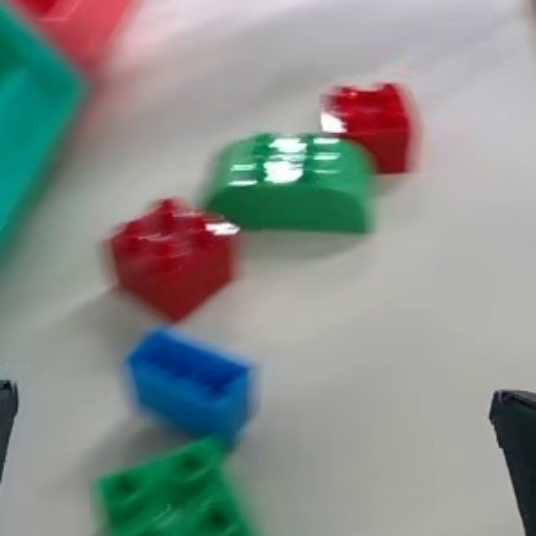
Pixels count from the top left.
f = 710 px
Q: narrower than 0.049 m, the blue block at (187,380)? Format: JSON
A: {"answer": true}
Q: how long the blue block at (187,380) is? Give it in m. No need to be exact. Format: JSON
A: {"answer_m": 0.04}
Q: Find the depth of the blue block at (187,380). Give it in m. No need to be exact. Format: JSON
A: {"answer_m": 0.19}
